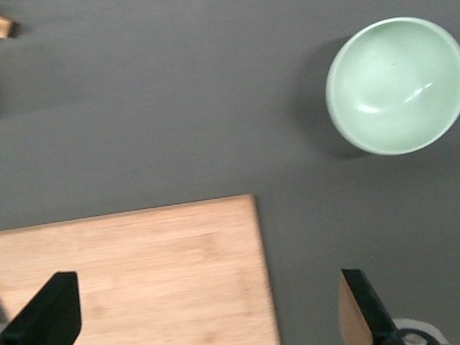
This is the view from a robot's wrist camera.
Approach-axis distance from fingertips to the wooden cutting board at (175, 294), please. No need to be exact.
~36 cm
Gripper needs to go left or right to reach the pale-green bowl at (398, 78)?
right
How far does the wooden cutting board at (175, 294) sit to either side of the jaws? No need to be exact.
left by 7 cm
In this camera frame, is the pale-green bowl at (398, 78) above or below where the gripper is pointing, i.e. should it move up or down?
up
Depth to the pale-green bowl at (398, 78), please. No need to be exact.
~47 cm
